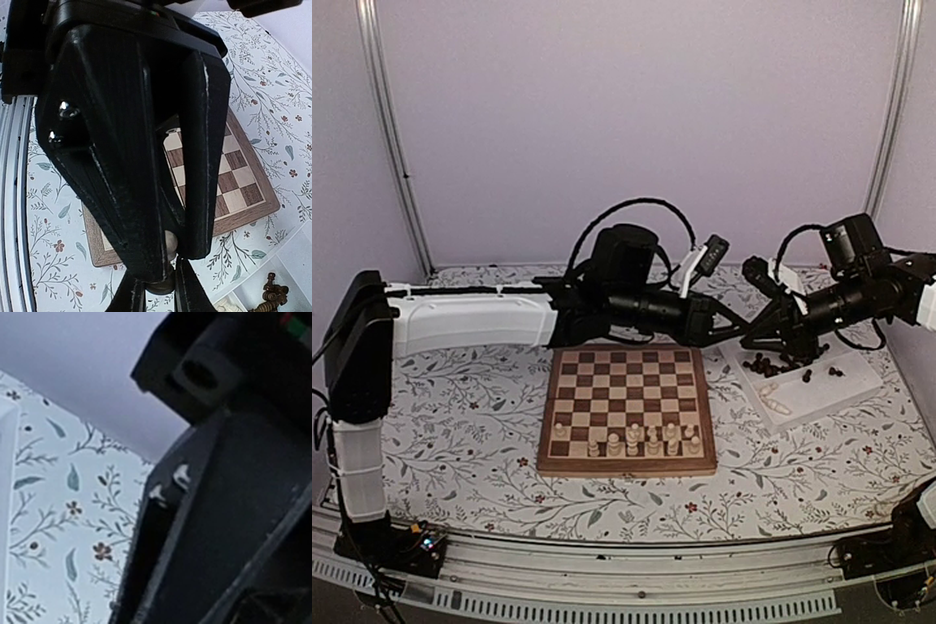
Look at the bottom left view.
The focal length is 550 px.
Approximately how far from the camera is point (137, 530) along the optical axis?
0.454 feet

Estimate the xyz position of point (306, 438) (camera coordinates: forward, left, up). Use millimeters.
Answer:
(99, -28, 5)

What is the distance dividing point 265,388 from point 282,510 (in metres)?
0.022

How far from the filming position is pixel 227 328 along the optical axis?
10.0cm

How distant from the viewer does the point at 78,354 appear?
56.2 centimetres

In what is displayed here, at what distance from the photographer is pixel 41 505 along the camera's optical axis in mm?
447

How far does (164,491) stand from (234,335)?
0.164ft

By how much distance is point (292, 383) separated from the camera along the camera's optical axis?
3.88 inches

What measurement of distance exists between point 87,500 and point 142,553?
357 millimetres

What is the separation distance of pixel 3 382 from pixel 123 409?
0.451ft

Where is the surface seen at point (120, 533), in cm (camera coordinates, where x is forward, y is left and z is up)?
(48.0, 3.2, -5.7)

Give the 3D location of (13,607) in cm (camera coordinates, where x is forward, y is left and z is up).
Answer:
(36.9, 10.0, -9.8)

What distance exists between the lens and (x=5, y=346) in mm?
566

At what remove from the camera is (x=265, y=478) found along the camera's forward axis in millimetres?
98

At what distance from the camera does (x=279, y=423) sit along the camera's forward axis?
3.90 inches

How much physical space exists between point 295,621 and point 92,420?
0.521 m

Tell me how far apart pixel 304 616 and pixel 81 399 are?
51.7 centimetres

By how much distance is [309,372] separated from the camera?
10.0 centimetres
